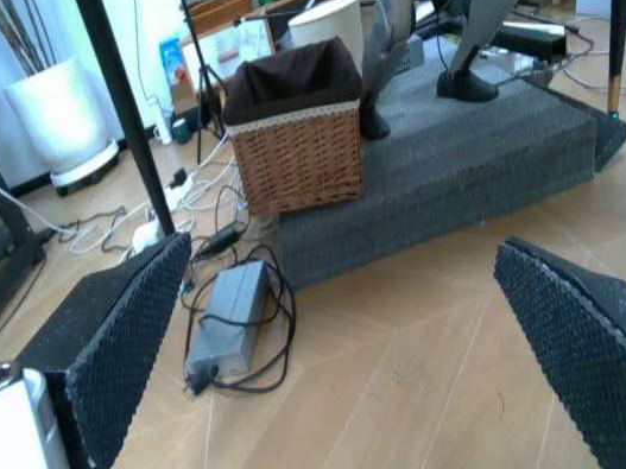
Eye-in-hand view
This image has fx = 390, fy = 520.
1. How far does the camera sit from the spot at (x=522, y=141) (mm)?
903 mm.
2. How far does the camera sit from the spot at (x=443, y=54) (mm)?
1567 mm.
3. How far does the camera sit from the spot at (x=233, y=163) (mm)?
1783 mm.
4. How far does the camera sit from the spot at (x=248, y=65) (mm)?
1187 mm.
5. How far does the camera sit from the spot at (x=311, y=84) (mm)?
1216 mm.
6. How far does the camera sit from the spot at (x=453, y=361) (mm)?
683 mm.
